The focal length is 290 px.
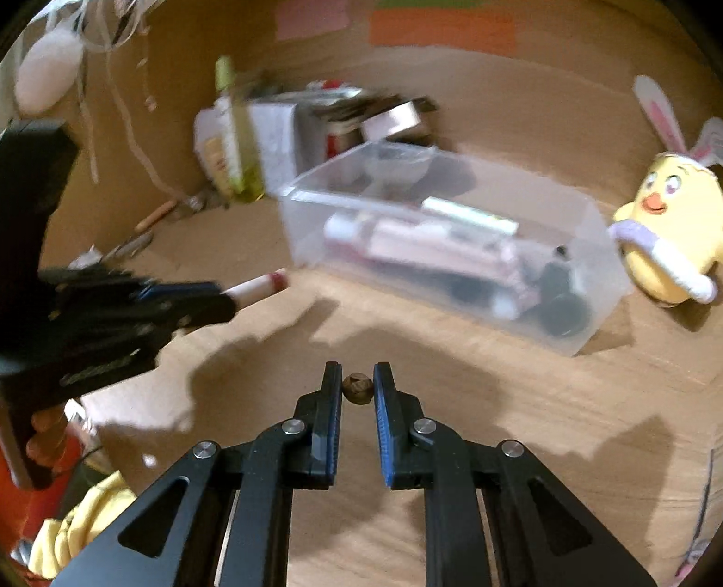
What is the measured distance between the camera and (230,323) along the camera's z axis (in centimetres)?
20.9

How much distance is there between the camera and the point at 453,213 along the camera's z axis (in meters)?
0.30

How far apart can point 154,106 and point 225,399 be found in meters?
0.44

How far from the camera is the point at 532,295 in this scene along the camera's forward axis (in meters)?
0.16

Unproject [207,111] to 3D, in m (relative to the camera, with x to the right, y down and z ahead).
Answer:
(-0.238, -0.289, 0.333)

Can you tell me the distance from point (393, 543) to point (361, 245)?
0.630 ft

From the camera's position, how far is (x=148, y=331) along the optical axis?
0.310 ft

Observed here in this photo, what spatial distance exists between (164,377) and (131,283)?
0.08 meters

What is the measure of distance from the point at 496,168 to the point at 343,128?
19.2cm

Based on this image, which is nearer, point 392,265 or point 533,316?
point 533,316

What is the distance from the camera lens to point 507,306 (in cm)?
17.8

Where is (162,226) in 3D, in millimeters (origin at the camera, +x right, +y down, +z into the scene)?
(-308, -107, 357)

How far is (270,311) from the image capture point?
21.7 centimetres

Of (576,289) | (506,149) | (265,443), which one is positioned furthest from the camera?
(506,149)

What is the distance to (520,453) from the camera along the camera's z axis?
0.203 ft

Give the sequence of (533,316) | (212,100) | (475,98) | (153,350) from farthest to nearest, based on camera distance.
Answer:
(212,100)
(475,98)
(533,316)
(153,350)

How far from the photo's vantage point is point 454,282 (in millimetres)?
190

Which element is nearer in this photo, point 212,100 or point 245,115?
point 245,115

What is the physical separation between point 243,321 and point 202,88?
1.434 ft

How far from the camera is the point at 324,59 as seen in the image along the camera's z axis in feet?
1.13

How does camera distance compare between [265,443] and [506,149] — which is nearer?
[265,443]

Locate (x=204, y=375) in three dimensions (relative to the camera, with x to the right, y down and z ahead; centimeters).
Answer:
(-10.9, 5.7, 17.2)

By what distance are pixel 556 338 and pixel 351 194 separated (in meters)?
0.24
